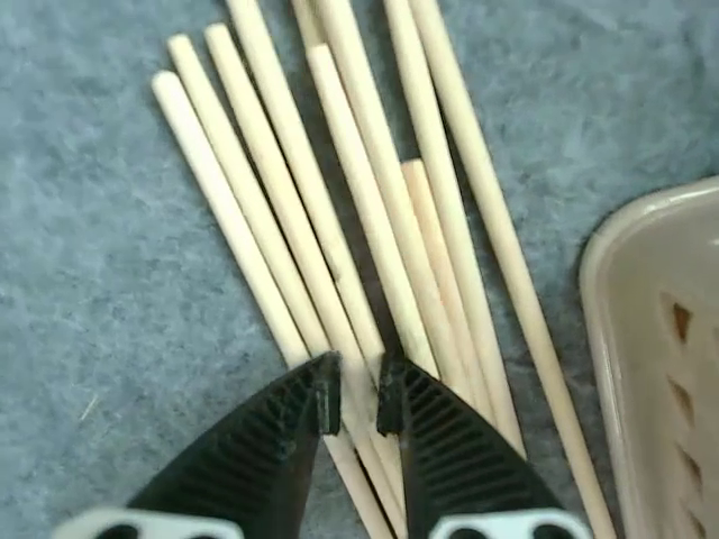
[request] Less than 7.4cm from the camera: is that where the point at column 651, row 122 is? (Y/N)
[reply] N
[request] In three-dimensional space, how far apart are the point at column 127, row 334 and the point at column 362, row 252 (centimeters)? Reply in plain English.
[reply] The 3D distance between the point at column 127, row 334 and the point at column 362, row 252 comes to 6.1cm.
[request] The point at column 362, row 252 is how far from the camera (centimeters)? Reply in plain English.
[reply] Looking through the camera, the point at column 362, row 252 is about 11.9cm away.
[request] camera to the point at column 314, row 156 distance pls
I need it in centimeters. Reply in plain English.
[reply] The distance from the camera to the point at column 314, row 156 is 11.0cm.
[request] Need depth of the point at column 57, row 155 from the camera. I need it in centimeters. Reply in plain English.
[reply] The distance between the lens and the point at column 57, row 155 is 11.0cm.
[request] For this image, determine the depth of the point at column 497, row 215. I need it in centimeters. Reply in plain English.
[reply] The camera is separated from the point at column 497, row 215 by 11.4cm.
